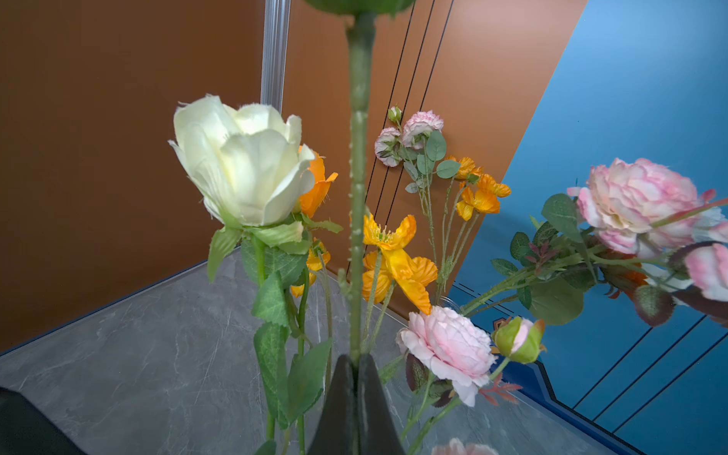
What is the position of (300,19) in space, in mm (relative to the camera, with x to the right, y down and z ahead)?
(-158, -481, 618)

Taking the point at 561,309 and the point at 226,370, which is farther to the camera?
the point at 226,370

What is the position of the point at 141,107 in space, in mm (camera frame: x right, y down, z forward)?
(-434, -219, 482)

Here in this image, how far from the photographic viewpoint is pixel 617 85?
409 millimetres

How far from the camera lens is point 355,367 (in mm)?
87

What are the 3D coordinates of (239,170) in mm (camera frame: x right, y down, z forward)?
(-51, -22, 105)

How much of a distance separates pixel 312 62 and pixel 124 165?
464mm

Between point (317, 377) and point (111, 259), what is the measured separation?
64.4 centimetres

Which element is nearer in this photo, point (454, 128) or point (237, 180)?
point (237, 180)

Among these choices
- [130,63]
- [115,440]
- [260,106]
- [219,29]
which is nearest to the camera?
[260,106]

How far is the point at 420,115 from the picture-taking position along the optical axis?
0.463 m

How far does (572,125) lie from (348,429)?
56.7 centimetres

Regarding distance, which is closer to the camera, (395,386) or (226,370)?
(226,370)

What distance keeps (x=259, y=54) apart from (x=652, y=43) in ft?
2.456

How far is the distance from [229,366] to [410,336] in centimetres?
43.6

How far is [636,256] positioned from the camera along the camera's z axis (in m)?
0.205

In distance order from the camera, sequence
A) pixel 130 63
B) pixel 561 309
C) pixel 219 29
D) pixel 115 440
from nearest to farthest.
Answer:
pixel 561 309
pixel 115 440
pixel 130 63
pixel 219 29

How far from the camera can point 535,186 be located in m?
0.501

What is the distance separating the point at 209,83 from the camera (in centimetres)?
56.9

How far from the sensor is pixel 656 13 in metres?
0.369

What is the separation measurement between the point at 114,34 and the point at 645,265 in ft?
2.444

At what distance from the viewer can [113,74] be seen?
42.9 cm

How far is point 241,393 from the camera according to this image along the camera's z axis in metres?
0.460
